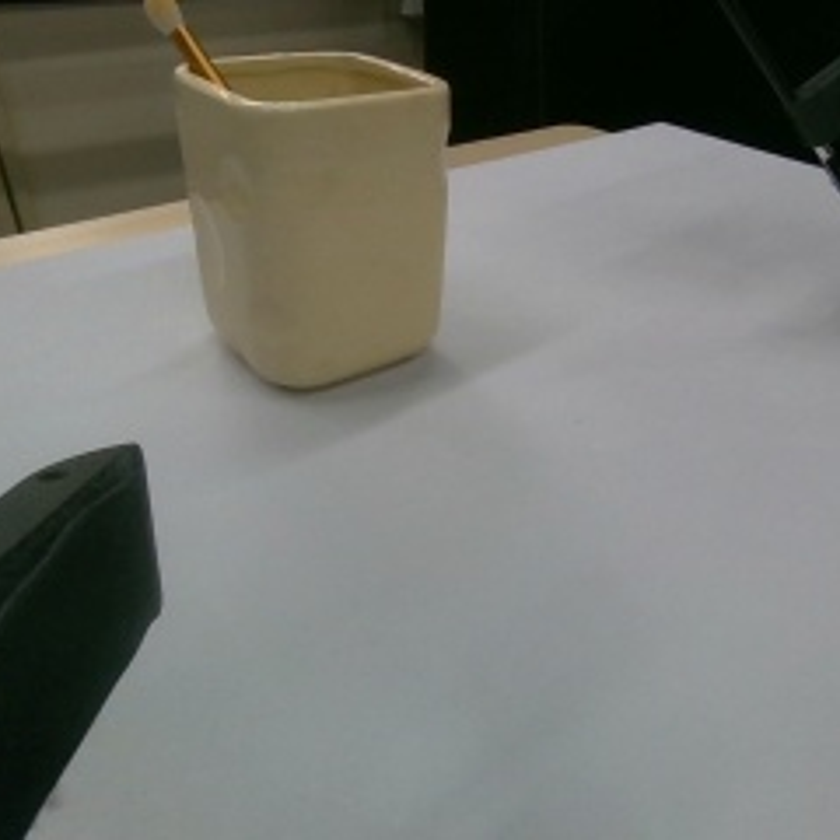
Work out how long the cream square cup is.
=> 13.8 centimeters
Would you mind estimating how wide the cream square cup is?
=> 9.6 centimeters
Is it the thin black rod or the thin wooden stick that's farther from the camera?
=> the thin black rod
